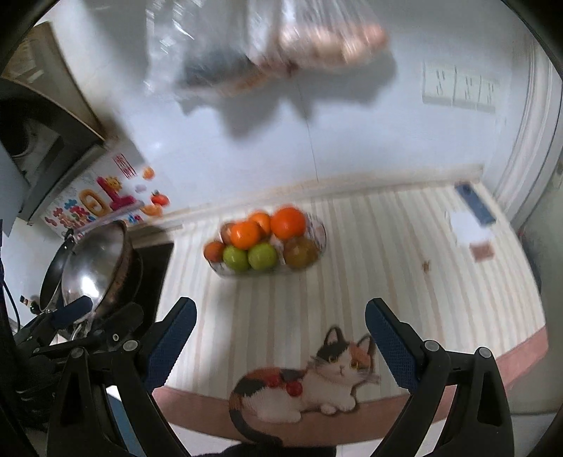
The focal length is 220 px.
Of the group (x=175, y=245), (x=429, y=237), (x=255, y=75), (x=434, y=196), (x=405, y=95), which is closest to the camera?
(x=255, y=75)

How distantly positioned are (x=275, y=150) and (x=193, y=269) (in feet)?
1.171

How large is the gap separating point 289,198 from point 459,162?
1.697 ft

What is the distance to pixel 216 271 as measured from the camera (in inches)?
18.50

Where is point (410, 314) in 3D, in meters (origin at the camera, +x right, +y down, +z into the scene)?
(0.246, 0.143, 0.339)

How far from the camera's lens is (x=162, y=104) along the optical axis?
1.108 ft

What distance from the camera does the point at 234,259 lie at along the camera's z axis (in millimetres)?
447

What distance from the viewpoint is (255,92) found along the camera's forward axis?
343 mm

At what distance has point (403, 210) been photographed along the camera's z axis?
1.555 feet

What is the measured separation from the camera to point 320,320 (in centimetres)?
38.3

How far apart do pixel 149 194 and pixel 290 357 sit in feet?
1.844

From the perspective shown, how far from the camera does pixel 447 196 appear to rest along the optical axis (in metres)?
0.459

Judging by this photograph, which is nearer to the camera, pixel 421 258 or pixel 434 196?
pixel 421 258

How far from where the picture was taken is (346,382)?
11.90 inches

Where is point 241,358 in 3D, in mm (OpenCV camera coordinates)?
(-74, 231, 372)

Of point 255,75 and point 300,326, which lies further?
point 300,326

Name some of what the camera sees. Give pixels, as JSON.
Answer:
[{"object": "phone", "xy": [475, 204]}]

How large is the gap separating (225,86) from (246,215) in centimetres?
35.7
